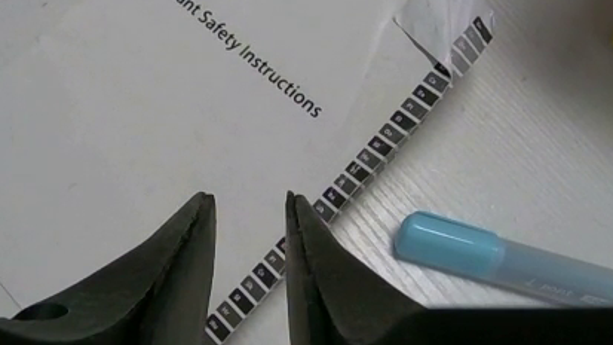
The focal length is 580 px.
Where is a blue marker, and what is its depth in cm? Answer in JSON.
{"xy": [429, 240], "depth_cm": 26.3}
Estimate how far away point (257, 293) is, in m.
0.257
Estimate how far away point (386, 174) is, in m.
0.291
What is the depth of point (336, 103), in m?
0.274
